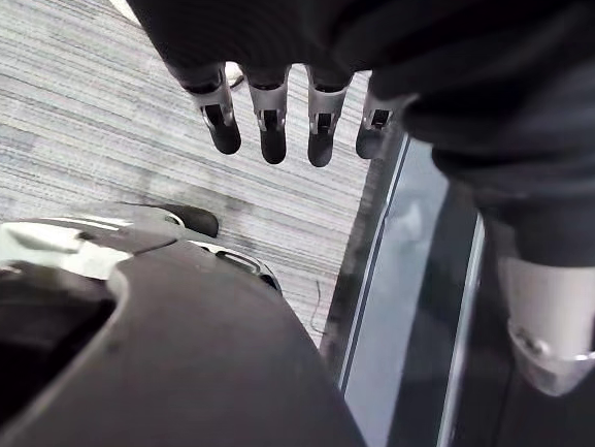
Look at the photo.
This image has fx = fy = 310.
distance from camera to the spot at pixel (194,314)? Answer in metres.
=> 0.103 metres from the camera.
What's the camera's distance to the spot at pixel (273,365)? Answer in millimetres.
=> 99 millimetres.
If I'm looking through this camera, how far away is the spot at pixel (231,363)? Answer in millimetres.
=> Around 90 millimetres.
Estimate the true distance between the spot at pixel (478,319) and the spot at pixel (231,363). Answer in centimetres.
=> Around 57.8 centimetres.
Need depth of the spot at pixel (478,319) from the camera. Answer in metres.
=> The camera is 0.540 metres from the spot at pixel (478,319).
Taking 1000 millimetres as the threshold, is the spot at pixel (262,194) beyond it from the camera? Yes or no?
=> no
